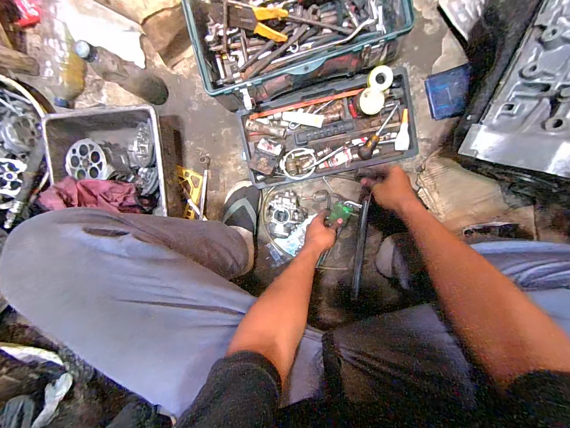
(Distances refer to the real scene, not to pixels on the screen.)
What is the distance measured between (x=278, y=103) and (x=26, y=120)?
2.262ft

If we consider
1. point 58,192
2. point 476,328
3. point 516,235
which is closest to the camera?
point 476,328

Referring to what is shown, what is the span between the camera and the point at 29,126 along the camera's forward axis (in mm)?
693

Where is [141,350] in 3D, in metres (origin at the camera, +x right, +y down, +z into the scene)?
(-0.180, 0.171, 0.319)

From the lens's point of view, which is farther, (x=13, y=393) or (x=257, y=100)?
(x=13, y=393)

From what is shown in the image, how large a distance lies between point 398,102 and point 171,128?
2.013ft

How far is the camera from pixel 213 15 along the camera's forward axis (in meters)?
0.61

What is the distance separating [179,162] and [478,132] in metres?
0.70

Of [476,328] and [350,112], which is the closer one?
[476,328]

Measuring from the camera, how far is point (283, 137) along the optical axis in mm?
662

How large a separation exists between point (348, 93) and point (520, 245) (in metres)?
0.47

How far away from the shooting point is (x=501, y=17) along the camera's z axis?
1.508 feet

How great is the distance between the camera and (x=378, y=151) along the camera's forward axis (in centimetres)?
64.7

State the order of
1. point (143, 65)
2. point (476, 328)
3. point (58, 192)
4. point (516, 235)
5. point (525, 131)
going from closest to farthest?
1. point (476, 328)
2. point (525, 131)
3. point (58, 192)
4. point (516, 235)
5. point (143, 65)

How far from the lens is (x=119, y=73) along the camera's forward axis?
0.56 metres

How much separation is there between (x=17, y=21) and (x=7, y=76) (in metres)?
0.17

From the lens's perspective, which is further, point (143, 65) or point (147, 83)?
point (143, 65)

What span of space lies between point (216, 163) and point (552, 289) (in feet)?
2.32

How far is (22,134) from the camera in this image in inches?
26.91

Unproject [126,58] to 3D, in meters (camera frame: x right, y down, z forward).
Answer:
(-0.438, -0.431, 0.704)

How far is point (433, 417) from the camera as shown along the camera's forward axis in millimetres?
288

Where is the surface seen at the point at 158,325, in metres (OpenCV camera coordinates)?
(-0.165, 0.146, 0.332)

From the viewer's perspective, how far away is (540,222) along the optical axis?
625 millimetres
